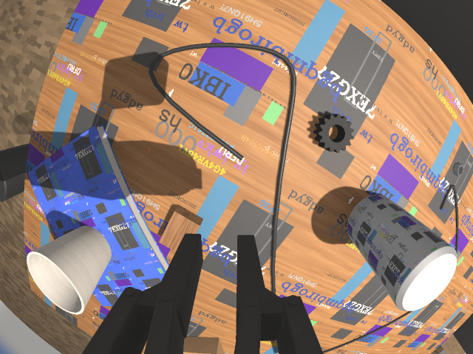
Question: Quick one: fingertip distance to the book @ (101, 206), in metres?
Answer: 0.181 metres

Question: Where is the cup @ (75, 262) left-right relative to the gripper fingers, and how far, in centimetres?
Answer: 15.2 centimetres to the left

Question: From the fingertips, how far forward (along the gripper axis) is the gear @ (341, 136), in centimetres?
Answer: 9.7 centimetres

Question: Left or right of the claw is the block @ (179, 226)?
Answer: Left

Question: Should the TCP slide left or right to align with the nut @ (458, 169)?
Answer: Right

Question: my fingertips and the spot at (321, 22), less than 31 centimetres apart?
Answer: Yes

